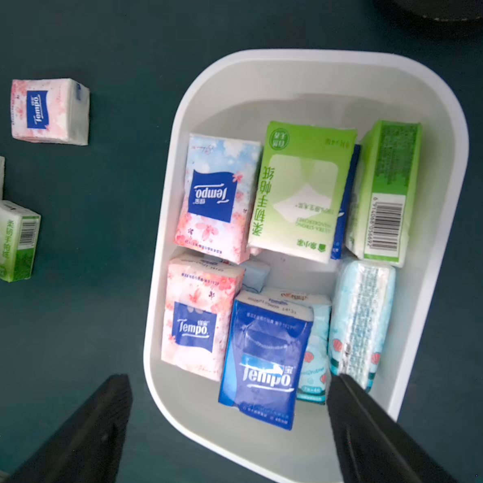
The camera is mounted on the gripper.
the white box at <436, 106> separation from fingertips:
6.5 in
